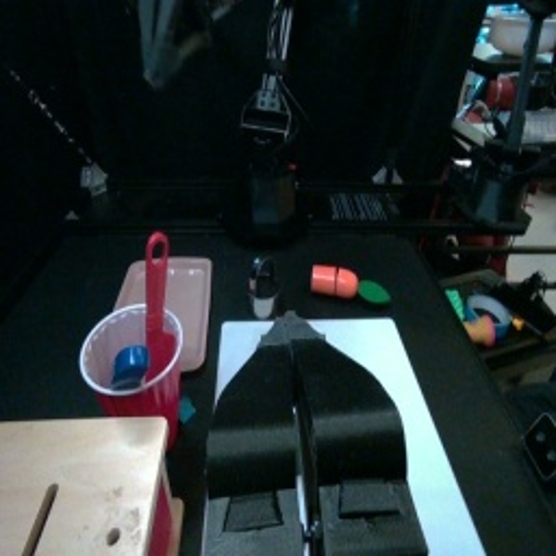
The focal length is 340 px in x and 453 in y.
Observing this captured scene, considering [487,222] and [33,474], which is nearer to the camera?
[33,474]

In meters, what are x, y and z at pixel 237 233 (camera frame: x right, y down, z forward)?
(-0.077, -0.072, 0.640)

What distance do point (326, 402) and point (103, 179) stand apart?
2.736ft

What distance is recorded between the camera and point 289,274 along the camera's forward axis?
0.58m

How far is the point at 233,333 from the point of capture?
486 millimetres

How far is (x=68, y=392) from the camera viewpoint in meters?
0.42

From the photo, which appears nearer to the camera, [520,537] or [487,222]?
[520,537]

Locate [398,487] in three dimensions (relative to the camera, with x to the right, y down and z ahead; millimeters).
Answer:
(25, 32, 70)

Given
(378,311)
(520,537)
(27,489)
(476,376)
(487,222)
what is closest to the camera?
(27,489)

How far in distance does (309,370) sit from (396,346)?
0.41 metres

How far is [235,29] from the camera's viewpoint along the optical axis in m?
0.69

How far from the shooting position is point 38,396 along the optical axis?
412 millimetres

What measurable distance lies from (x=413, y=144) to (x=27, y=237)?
0.84m

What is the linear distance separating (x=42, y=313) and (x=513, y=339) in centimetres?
89.0

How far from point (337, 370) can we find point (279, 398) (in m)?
0.02

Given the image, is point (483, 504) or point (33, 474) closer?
point (33, 474)

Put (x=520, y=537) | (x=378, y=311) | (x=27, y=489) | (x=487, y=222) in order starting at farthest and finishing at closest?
(x=487, y=222) > (x=378, y=311) > (x=520, y=537) > (x=27, y=489)

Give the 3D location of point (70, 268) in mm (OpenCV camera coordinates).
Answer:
(-367, -21, 585)

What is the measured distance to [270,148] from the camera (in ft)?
2.01

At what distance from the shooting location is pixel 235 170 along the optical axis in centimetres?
82.1

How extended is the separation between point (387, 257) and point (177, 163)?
20.34 inches

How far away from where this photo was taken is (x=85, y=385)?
16.73 inches

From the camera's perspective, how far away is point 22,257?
1.881ft
